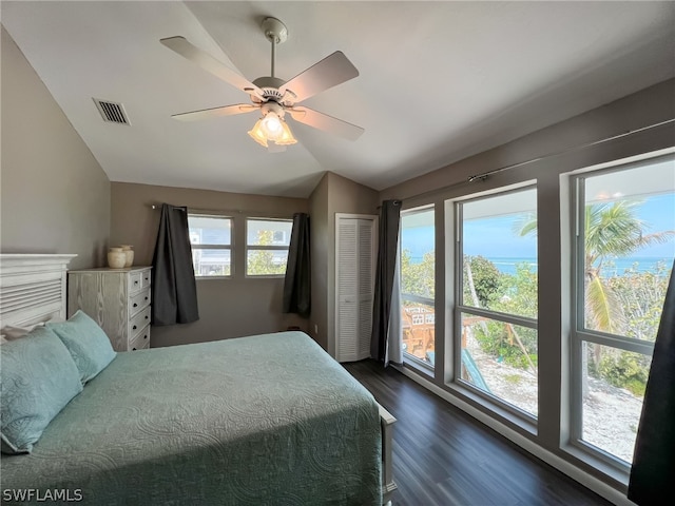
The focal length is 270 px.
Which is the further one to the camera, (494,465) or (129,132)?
(129,132)

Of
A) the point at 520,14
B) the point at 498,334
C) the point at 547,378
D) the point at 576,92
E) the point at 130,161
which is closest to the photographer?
the point at 520,14

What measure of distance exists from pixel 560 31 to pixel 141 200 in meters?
4.27

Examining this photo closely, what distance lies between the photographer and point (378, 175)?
3.32 meters

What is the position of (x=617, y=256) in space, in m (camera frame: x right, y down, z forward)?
(1.78, 0.02, 1.73)

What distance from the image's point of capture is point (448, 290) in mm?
2771

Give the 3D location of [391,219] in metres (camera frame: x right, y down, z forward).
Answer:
(0.67, -0.41, 3.34)

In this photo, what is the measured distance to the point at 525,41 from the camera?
4.55 feet

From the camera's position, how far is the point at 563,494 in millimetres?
1626

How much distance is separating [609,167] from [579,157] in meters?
0.17

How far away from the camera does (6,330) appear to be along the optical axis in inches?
57.6

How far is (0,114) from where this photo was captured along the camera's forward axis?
5.31 ft

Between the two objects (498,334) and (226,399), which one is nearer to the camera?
(226,399)

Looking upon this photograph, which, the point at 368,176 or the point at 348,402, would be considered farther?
the point at 368,176

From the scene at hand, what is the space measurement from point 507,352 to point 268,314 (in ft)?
10.2

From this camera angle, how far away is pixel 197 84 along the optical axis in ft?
7.13

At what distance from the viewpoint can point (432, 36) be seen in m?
1.48

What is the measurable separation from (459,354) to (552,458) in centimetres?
101

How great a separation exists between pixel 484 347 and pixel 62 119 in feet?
14.0

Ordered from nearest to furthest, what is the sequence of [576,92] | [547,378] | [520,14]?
[520,14]
[576,92]
[547,378]

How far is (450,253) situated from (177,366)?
253cm

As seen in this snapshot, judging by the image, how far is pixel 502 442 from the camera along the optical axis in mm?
2078

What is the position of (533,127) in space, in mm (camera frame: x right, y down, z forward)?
(1386, -893, 1929)
